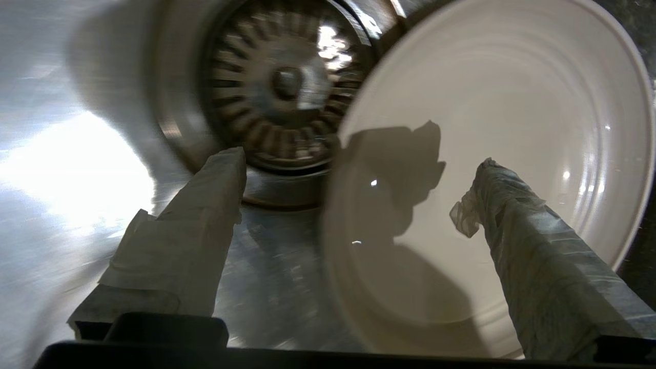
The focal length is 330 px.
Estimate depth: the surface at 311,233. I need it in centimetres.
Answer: 20.8
